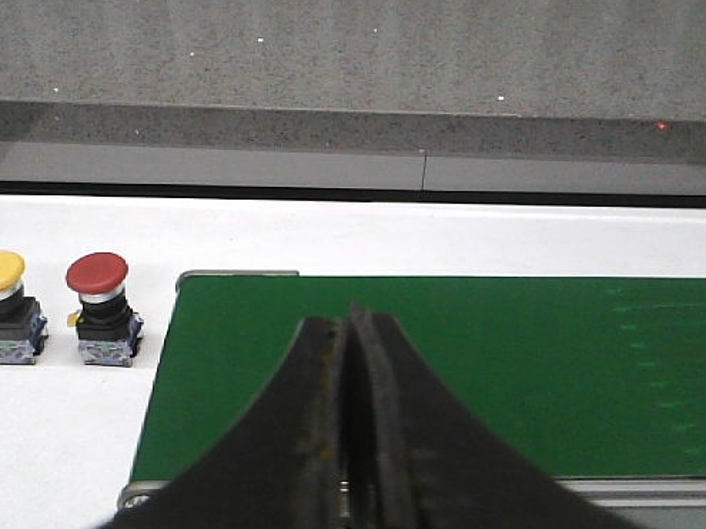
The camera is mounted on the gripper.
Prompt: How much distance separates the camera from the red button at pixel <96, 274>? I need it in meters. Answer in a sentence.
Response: From the lens, the red button at pixel <96, 274> is about 0.452 m away.

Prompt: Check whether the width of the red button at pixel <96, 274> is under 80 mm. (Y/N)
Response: Y

